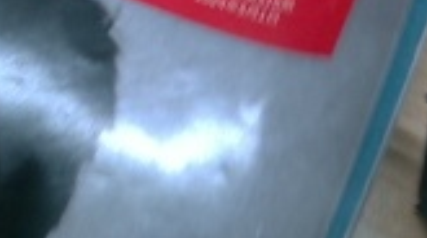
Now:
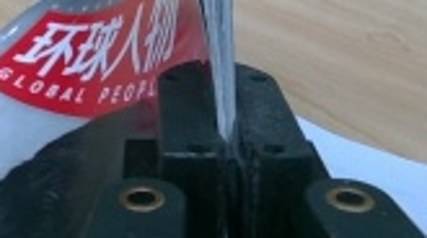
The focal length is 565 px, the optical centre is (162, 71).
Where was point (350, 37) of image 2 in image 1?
out of view
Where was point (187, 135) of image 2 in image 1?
on the gripper
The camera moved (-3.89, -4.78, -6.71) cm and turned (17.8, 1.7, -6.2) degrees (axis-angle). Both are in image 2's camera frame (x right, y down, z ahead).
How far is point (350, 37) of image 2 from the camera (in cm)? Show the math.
Match in image 1: out of view, so can't triangulate
Estimated depth ≈ 28.0 cm
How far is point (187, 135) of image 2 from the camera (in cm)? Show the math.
Match in image 1: it moves with the camera, so can't triangulate
Estimated depth ≈ 8.2 cm
